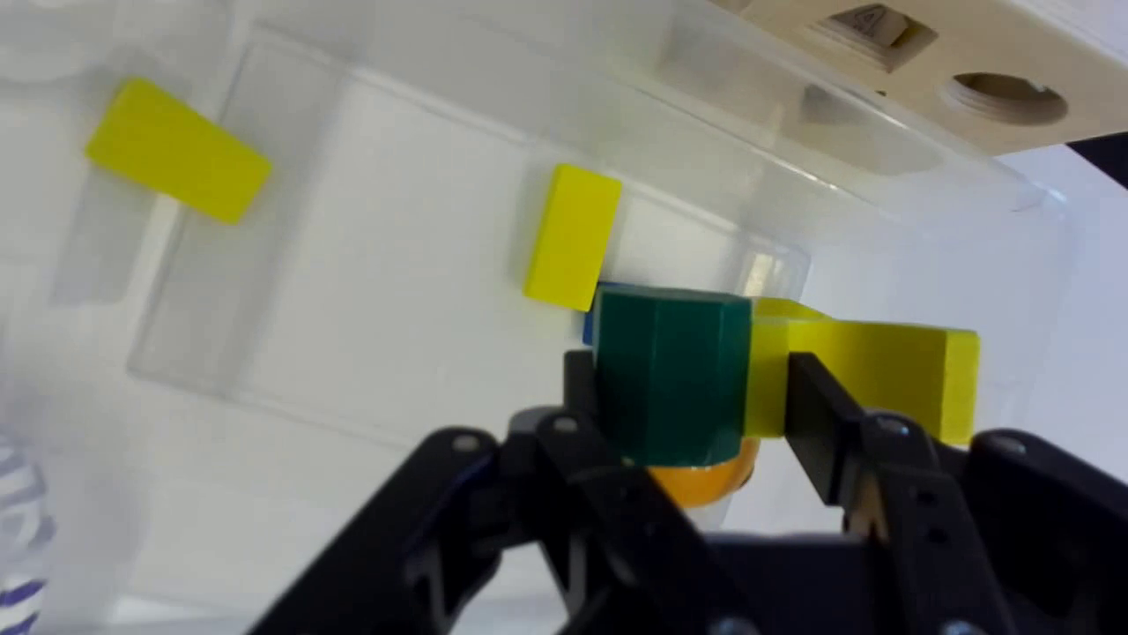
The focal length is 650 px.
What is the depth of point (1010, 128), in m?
0.25
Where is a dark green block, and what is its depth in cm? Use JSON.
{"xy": [674, 375], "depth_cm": 14.9}
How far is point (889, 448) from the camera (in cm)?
11.7
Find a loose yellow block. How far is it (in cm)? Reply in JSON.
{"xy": [573, 237], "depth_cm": 28.2}
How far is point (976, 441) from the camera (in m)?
0.12
